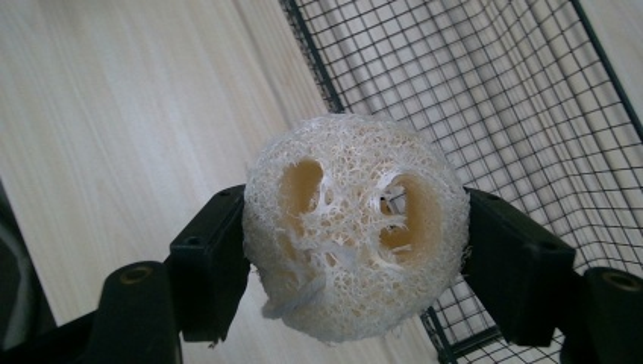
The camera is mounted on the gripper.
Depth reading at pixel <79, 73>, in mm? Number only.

263

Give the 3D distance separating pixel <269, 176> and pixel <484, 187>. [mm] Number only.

217

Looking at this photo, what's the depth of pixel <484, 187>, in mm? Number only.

251

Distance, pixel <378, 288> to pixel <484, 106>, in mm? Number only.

226

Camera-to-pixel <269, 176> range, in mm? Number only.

84

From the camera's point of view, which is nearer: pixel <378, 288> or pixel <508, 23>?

pixel <378, 288>

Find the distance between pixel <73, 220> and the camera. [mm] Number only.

255

